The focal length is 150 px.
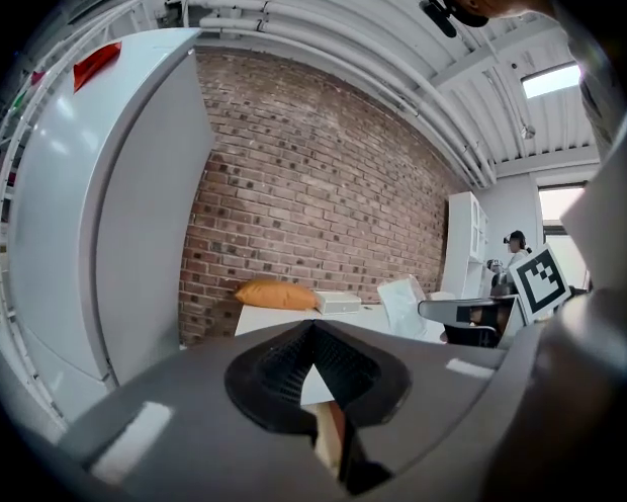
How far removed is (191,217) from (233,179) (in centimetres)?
28.8

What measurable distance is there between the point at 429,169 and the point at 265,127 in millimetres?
1673

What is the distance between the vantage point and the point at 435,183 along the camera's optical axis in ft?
4.451

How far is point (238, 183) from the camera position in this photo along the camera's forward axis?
71.5cm

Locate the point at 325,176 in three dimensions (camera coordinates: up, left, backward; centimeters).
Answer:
(46.0, -7.2, -88.3)

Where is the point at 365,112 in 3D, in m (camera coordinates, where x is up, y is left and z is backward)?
(1.176, -0.443, -0.988)

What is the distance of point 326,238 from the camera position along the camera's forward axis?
2.977 feet

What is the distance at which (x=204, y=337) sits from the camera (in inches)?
27.24

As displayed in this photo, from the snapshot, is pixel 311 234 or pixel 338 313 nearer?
pixel 338 313

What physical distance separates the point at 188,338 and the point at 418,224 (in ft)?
6.287

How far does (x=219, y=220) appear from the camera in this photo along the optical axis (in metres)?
0.697

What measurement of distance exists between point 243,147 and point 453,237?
2.046 m

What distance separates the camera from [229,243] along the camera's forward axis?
2.366ft

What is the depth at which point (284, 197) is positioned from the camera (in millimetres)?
806

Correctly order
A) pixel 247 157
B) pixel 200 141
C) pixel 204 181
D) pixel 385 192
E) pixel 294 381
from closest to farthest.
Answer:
pixel 294 381 → pixel 200 141 → pixel 204 181 → pixel 247 157 → pixel 385 192

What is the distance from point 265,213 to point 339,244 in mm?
476

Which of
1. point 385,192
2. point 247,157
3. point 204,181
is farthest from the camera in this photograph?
point 385,192

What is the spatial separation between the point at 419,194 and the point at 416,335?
4.902 ft

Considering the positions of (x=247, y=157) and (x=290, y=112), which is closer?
(x=247, y=157)

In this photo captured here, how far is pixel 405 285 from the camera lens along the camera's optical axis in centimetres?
19.9

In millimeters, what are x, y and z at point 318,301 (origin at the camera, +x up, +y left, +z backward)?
(-240, -21, -711)

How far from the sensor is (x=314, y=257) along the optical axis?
88.8 cm

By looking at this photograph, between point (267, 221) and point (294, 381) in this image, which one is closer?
point (294, 381)
